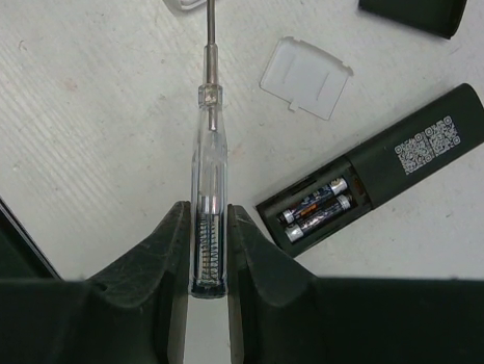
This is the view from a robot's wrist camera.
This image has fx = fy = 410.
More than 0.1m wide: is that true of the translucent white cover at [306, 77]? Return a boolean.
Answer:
False
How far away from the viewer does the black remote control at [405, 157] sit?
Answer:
Measured from the camera, the black remote control at [405, 157] is 0.243m away.
